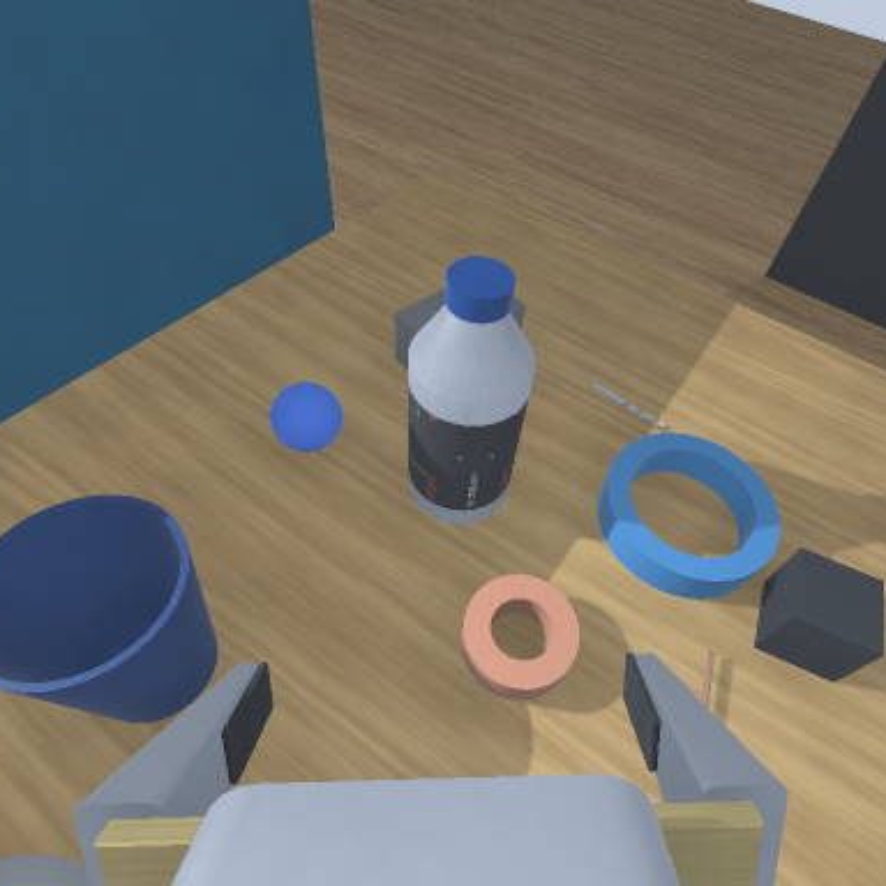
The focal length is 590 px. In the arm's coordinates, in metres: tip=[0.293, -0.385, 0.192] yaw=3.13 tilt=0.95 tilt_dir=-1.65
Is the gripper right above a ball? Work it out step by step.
Ball: pixel (305, 416)
Spot straight below the gripper: (435, 762)
Gap right in the image ≈ -0.082 m
Gap up in the image ≈ 0.174 m
Image right, in the arm's axes = (cos(yaw), sin(yaw)) = (cos(3.13), sin(3.13)) = (-1.000, 0.012)
Image up, in the arm's axes = (-sin(yaw), cos(yaw)) = (-0.012, -1.000)
Move = gap right × image right + gap up × image up = -0.082 × (-1.000, 0.012) + 0.174 × (-0.012, -1.000) = (0.080, -0.175) m
Goal = tip + move = (0.293, -0.385) + (0.080, -0.175) = (0.373, -0.560) m
Length of the move = √(0.080² + (-0.175)²) = 0.192 m
Lined up (within 0.02 m)? 0.192 ≥ 0.02, so no
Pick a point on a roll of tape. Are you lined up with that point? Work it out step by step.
Roll of tape: pixel (541, 610)
Spot straight below the gripper: (435, 762)
Gap right in the image ≈ 0.052 m
Gap up in the image ≈ 0.069 m
Image right, in the arm's axes = (cos(yaw), sin(yaw)) = (cos(3.13), sin(3.13)) = (-1.000, 0.012)
Image up, in the arm's axes = (-sin(yaw), cos(yaw)) = (-0.012, -1.000)
Move = gap right × image right + gap up × image up = 0.052 × (-1.000, 0.012) + 0.069 × (-0.012, -1.000) = (-0.053, -0.068) m
Goal = tip + move = (0.293, -0.385) + (-0.053, -0.068) = (0.240, -0.453) m
Length of the move = √((-0.053)² + (-0.068)²) = 0.086 m
Lined up (within 0.02 m)? 0.086 ≥ 0.02, so no
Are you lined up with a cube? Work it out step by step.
Cube: pixel (822, 617)
Spot straight below the gripper: (435, 762)
Gap right in the image ≈ 0.187 m
Gap up in the image ≈ 0.055 m
Image right, in the arm's axes = (cos(yaw), sin(yaw)) = (cos(3.13), sin(3.13)) = (-1.000, 0.012)
Image up, in the arm's axes = (-sin(yaw), cos(yaw)) = (-0.012, -1.000)
Move = gap right × image right + gap up × image up = 0.187 × (-1.000, 0.012) + 0.055 × (-0.012, -1.000) = (-0.188, -0.053) m
Goal = tip + move = (0.293, -0.385) + (-0.188, -0.053) = (0.105, -0.438) m
Length of the move = √((-0.188)² + (-0.053)²) = 0.195 m
Lined up (within 0.02 m)? 0.195 ≥ 0.02, so no
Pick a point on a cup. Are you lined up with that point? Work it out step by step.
Cup: pixel (88, 612)
Spot straight below the gripper: (435, 762)
Gap right in the image ≈ -0.160 m
Gap up in the image ≈ 0.057 m
Image right, in the arm's axes = (cos(yaw), sin(yaw)) = (cos(3.13), sin(3.13)) = (-1.000, 0.012)
Image up, in the arm's axes = (-sin(yaw), cos(yaw)) = (-0.012, -1.000)
Move = gap right × image right + gap up × image up = -0.160 × (-1.000, 0.012) + 0.057 × (-0.012, -1.000) = (0.159, -0.059) m
Goal = tip + move = (0.293, -0.385) + (0.159, -0.059) = (0.452, -0.444) m
Length of the move = √(0.159² + (-0.059)²) = 0.170 m
Lined up (within 0.02 m)? 0.170 ≥ 0.02, so no
